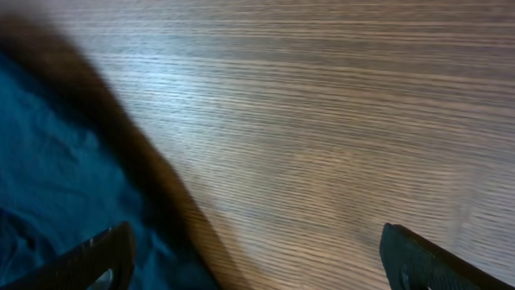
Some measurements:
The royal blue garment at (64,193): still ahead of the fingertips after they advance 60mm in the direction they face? Yes.
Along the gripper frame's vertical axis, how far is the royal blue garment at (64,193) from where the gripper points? Down 58mm.
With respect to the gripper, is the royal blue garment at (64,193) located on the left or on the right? Left.
